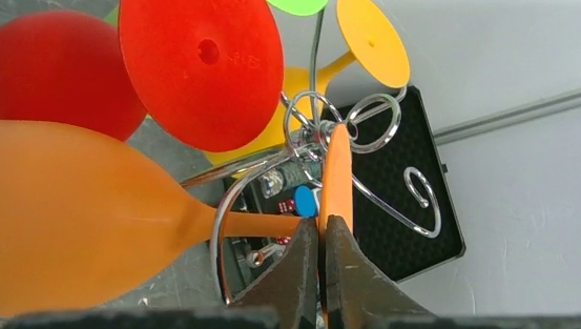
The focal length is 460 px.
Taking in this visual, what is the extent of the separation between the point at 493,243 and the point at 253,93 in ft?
2.756

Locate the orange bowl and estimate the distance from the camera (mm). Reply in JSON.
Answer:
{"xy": [17, 219], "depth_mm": 159}

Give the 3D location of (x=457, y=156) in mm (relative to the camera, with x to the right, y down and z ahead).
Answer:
(375, -19, 987)

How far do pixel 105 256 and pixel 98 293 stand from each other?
16 millimetres

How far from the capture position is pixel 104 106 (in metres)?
0.211

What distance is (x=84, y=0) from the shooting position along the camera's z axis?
53.9 cm

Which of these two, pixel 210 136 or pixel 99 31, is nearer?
pixel 210 136

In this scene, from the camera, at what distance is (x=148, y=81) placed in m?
0.148

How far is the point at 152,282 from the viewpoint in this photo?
20.39 inches

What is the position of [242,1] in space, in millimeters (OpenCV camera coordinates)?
(-19, -64, 181)

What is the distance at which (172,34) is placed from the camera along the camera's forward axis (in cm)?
15.7

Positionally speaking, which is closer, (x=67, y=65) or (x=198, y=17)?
(x=198, y=17)

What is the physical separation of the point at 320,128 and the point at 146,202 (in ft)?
0.367

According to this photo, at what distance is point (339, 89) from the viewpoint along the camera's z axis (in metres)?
0.844

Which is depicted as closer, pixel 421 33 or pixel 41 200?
pixel 41 200

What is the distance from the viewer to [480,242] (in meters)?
0.900

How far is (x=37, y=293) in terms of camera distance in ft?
0.539

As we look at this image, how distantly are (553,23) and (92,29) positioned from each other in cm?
69.9
